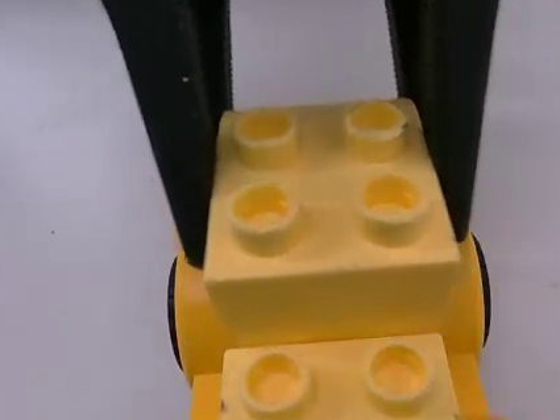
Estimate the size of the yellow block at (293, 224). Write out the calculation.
Actual span ≈ 3.3 cm
Endpoints: (209, 231), (447, 213)
Span in the image = √((447 − 209)² + (231 − 213)²) = 239 px
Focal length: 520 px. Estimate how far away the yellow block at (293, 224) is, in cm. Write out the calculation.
Distance from the camera = focal length × actual span ÷ span in the image = 520 × 3.3 ÷ 239 = 7.2 cm
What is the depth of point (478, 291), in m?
0.095
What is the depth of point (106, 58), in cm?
20.6
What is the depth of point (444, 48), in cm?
6.9
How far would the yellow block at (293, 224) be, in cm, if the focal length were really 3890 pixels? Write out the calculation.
Distance from the camera = focal length × actual span ÷ span in the image = 3890 × 3.3 ÷ 239 = 53.7 cm
